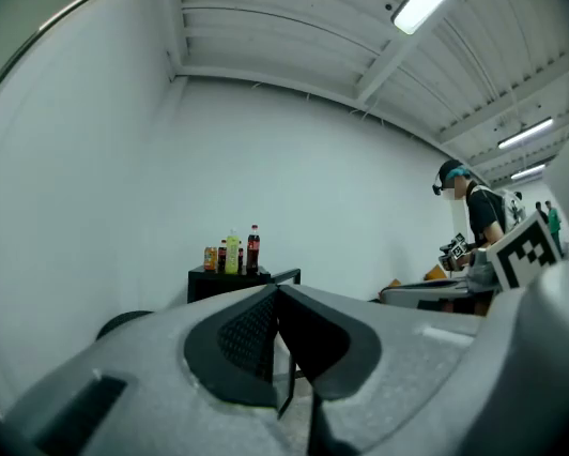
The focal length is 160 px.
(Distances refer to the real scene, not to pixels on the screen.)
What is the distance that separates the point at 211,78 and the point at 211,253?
1775 millimetres

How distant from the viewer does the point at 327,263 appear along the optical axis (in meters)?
1.318

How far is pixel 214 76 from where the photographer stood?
1184 mm

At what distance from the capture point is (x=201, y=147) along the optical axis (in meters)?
1.104

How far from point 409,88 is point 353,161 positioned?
1.309 meters

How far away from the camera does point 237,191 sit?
1.166 meters

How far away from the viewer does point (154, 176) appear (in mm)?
971

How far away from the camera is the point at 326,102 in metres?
1.558

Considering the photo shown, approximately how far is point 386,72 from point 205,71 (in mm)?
1777

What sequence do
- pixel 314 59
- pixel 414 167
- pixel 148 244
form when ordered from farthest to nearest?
pixel 414 167, pixel 314 59, pixel 148 244

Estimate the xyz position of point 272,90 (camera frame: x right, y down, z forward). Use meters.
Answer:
(-0.121, -1.466, 1.362)

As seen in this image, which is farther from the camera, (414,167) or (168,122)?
(414,167)

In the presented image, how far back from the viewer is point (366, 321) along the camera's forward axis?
0.218 ft

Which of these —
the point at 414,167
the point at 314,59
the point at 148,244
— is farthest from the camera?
the point at 414,167

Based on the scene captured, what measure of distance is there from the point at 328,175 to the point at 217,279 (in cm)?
125.4

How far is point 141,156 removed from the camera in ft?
2.985

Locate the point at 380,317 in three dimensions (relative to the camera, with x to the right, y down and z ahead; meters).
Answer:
(0.046, 0.044, 0.068)

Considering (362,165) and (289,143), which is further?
(362,165)

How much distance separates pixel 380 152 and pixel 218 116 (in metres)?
1.862

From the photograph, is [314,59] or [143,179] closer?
[143,179]

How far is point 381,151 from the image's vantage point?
5.611 ft

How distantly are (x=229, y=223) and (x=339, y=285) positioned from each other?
40.45 inches

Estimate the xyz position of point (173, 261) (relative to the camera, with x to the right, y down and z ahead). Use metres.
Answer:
(-0.757, 0.251, 0.983)
